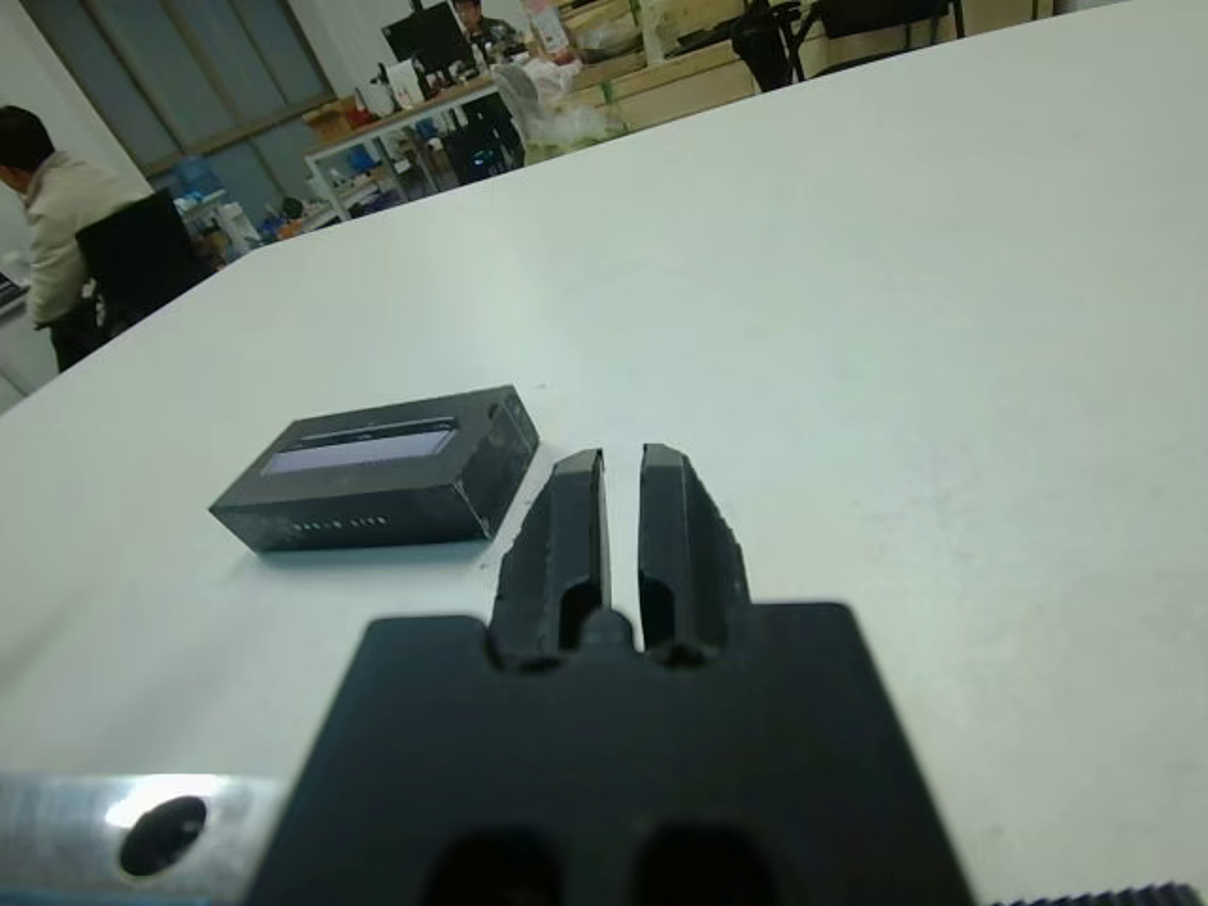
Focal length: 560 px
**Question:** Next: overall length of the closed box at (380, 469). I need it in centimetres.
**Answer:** 12.2

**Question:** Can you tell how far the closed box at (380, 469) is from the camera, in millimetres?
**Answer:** 192

